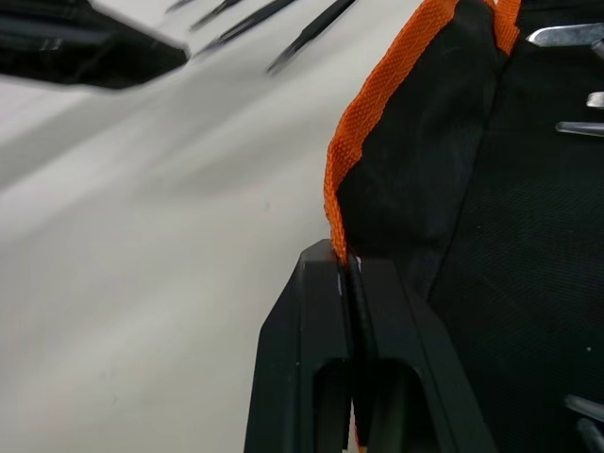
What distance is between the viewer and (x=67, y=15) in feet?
0.35

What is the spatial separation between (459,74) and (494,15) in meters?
0.04

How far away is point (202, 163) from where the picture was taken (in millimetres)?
208

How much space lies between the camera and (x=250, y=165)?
192 mm

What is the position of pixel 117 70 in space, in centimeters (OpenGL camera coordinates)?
(-6.1, 4.9, -11.9)

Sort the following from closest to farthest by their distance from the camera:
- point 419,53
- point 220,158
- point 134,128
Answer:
point 419,53 → point 220,158 → point 134,128

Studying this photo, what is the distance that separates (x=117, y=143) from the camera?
0.25 meters

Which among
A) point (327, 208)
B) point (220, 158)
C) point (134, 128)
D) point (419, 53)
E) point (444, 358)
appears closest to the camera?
point (444, 358)

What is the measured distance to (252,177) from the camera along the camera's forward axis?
7.31 inches

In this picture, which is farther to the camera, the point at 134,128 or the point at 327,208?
the point at 134,128

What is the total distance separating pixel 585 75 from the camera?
0.15 meters

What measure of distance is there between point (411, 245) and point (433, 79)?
56 mm

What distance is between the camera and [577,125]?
0.443 feet

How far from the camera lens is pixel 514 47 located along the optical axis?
16.3 centimetres

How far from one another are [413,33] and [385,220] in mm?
58

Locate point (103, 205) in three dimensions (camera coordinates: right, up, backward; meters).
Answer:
(-0.119, 0.010, -0.217)

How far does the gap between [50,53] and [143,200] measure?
0.11 m

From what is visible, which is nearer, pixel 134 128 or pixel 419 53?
pixel 419 53

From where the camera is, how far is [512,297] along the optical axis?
10.9 centimetres

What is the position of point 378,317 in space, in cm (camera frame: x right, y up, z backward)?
(1.2, -1.6, -6.4)

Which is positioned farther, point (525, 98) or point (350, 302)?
point (525, 98)

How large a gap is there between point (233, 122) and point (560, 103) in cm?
16.1

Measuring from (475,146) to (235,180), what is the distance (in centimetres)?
11.1
